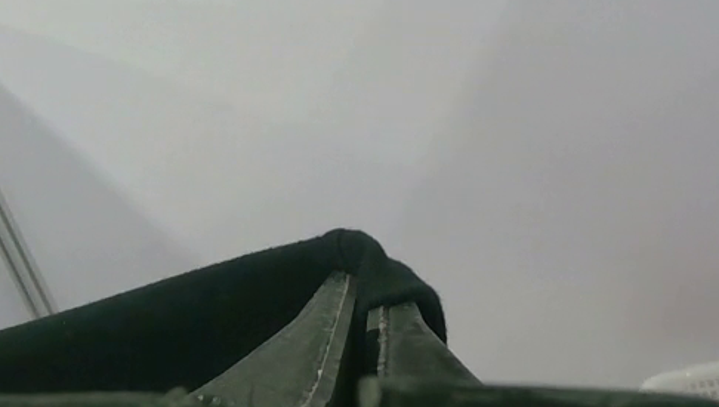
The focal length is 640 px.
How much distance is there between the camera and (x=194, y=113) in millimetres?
909

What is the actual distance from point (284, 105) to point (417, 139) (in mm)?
188

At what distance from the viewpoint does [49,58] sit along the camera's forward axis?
96.0 centimetres

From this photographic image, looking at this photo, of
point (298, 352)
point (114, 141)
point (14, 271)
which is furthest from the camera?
point (14, 271)

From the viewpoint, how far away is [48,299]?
1108 millimetres

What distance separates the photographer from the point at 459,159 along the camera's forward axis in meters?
0.805

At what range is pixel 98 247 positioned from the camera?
3.411 ft

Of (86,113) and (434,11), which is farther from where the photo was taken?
(86,113)

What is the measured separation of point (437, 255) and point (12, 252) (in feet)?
2.373

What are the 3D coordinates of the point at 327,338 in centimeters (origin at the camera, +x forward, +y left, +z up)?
(9.9, 0.5, -2.1)

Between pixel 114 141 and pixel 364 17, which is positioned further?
pixel 114 141

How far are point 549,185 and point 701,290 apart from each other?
0.737 feet

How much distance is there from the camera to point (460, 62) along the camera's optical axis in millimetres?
769

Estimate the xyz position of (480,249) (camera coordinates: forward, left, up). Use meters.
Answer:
(0.831, -0.160, -0.060)

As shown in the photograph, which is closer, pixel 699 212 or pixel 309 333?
pixel 309 333

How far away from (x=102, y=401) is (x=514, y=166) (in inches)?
30.72

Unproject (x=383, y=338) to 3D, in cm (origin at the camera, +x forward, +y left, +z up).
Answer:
(9.8, -0.4, -2.1)

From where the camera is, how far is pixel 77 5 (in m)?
0.916

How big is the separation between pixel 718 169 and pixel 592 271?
7.47 inches

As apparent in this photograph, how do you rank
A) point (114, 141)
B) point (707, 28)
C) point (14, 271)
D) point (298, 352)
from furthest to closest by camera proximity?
point (14, 271) → point (114, 141) → point (707, 28) → point (298, 352)

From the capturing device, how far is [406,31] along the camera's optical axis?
77.8cm

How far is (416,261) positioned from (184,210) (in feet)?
1.185

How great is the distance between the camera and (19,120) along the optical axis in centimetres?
101.4
